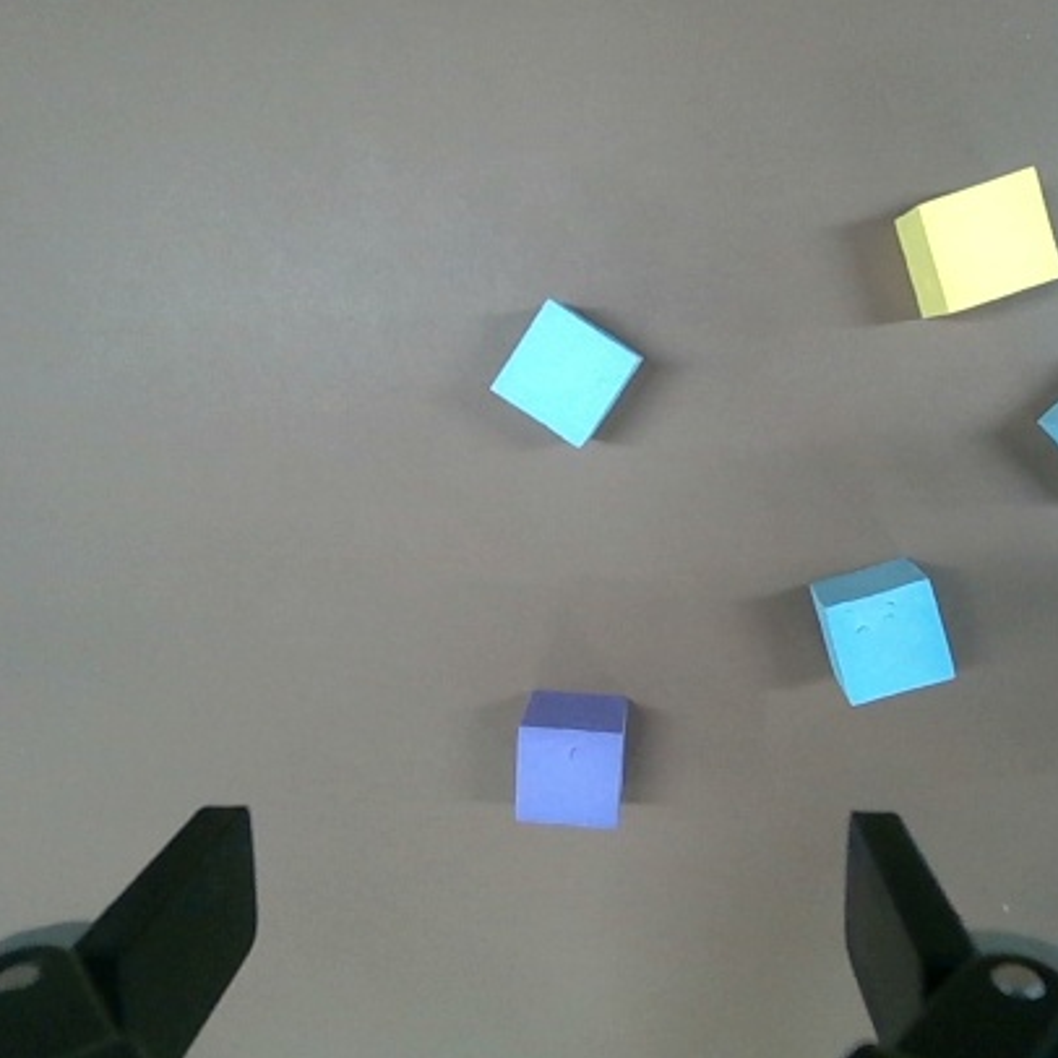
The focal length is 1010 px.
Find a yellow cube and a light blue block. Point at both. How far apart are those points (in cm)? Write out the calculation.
Yellow cube: pixel (978, 243), depth ≈ 52.9 cm
Light blue block: pixel (879, 613), depth ≈ 55.9 cm
Gap in the image plane ≈ 20.3 cm
Depth gap = 55.9 − 52.9 = 3.0 cm
Straight-line distance = √(gap in the image plane² + depth gap²) = √(20.3² + 3.0²) = 20.5 cm
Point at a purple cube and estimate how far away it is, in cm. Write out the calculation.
Position in the image: (571, 736)
Edges: (565, 826), (576, 693)
Apparent size = √((576 − 565)² + (826 − 693)²) = 133 px
True size ≈ 7.8 cm
Depth = focal length × true size / apparent size = 1010 × 7.8 / 133 = 59.2 cm
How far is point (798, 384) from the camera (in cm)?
60.4
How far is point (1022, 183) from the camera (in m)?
0.52
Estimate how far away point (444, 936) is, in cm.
66.8
